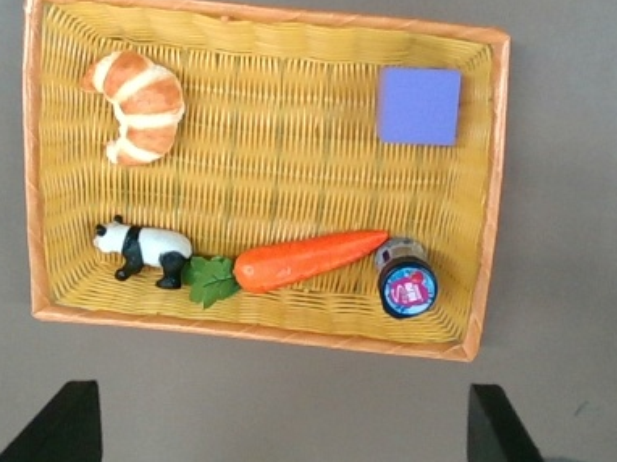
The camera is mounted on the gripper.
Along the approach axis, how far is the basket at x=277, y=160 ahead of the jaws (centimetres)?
42.4 cm

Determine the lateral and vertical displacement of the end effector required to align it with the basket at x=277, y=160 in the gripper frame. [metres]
left 0.033 m, then up 0.047 m

